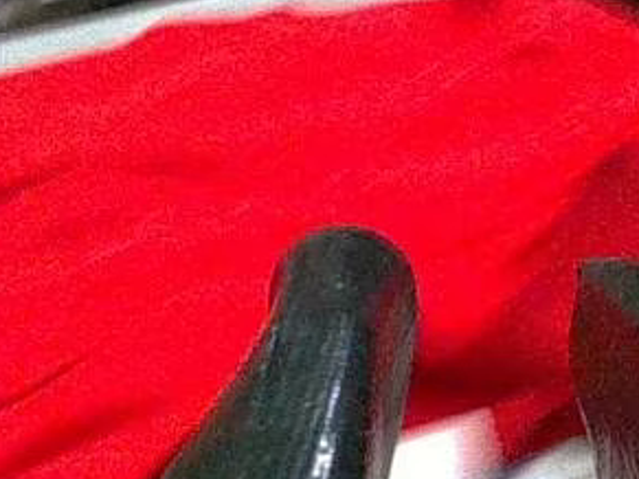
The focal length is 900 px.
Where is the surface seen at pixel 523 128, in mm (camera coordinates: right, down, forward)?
(92, -50, 399)

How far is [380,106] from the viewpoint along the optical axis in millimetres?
444

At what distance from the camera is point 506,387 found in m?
0.212

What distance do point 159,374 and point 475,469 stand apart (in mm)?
108

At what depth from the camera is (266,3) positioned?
2.330 feet

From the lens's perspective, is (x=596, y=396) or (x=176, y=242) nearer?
(x=596, y=396)

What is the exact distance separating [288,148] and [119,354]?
157 millimetres

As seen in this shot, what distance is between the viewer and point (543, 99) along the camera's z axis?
42.1 cm

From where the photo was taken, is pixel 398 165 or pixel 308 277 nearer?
pixel 308 277

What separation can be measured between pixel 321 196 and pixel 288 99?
0.353 ft

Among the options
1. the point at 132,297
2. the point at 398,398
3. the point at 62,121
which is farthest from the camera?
the point at 62,121

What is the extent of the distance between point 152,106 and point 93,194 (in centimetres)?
11.1

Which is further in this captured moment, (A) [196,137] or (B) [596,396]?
(A) [196,137]

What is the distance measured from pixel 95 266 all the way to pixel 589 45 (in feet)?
0.867

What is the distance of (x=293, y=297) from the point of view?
0.260ft

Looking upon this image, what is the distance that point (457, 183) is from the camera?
365mm

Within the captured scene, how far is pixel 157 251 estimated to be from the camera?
35.1 cm

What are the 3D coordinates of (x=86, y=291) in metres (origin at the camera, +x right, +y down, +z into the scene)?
(-0.083, 0.018, 0.337)

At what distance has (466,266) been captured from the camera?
227mm

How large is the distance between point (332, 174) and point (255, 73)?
4.97 inches

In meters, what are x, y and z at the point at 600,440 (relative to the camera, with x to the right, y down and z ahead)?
(0.030, 0.021, 0.093)

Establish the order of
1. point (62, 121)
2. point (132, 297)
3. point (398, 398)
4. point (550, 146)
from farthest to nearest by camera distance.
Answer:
1. point (62, 121)
2. point (550, 146)
3. point (132, 297)
4. point (398, 398)

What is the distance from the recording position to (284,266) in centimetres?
8.9
